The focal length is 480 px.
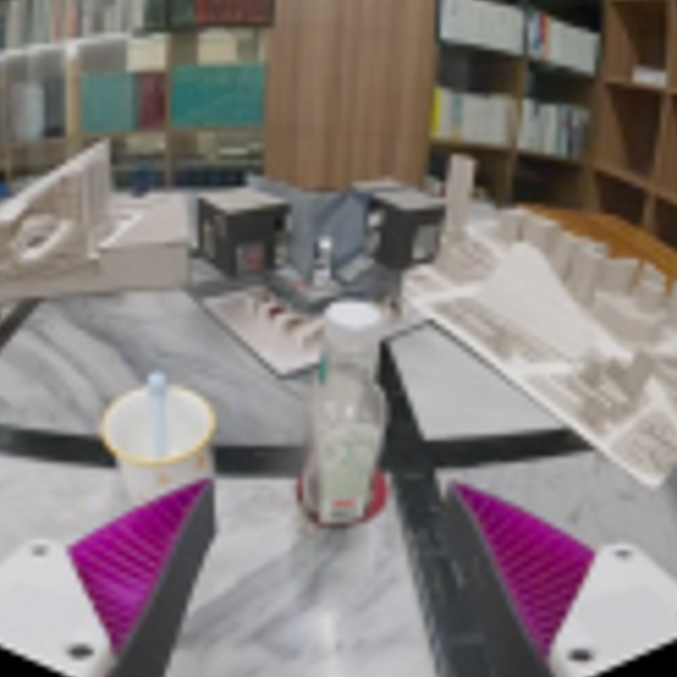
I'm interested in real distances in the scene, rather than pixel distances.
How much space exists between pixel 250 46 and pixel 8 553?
2.281 meters

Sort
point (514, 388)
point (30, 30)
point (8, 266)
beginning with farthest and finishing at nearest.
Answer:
1. point (30, 30)
2. point (8, 266)
3. point (514, 388)

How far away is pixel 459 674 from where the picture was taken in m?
0.292

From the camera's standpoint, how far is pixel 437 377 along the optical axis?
64.2 centimetres

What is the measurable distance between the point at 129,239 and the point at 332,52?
5.070 ft

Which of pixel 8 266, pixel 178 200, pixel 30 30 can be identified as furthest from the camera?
pixel 30 30

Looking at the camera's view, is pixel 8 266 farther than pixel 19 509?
Yes

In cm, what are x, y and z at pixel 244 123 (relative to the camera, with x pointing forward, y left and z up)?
(201.1, 42.6, 97.3)

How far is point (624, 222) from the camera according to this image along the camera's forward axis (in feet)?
6.202

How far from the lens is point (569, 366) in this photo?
26.51 inches

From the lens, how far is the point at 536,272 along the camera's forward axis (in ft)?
2.557

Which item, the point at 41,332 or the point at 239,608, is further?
the point at 41,332

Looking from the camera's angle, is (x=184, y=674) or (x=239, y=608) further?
(x=239, y=608)

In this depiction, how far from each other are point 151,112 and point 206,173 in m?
0.447

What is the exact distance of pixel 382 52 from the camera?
1.854 metres

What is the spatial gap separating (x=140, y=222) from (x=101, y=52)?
61.37 inches

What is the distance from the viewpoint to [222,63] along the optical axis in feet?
6.444

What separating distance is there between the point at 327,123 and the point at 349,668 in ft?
6.847

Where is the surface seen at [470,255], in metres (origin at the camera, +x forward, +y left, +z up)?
(1.042, -0.297, 0.183)

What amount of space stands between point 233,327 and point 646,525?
605 mm

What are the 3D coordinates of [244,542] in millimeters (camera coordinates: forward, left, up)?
(398, 82, -183)

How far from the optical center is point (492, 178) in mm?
2387

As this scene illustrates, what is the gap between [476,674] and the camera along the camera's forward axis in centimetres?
29.0
